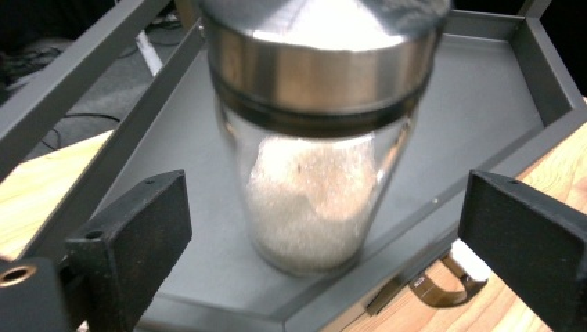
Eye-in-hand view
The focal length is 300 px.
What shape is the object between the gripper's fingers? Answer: It is roughly cylindrical, with a round top.
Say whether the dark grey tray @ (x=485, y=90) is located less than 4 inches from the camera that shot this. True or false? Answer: False
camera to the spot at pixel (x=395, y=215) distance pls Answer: About 6.5 inches.
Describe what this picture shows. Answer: A robot gripper's two dark fingers are open around a clear jar with a shiny metal lid and pale grainy contents, in front of a grey tray on a wooden surface.
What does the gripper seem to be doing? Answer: Picking up or placing a jar
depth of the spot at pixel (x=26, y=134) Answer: Estimated at 5.1 inches.
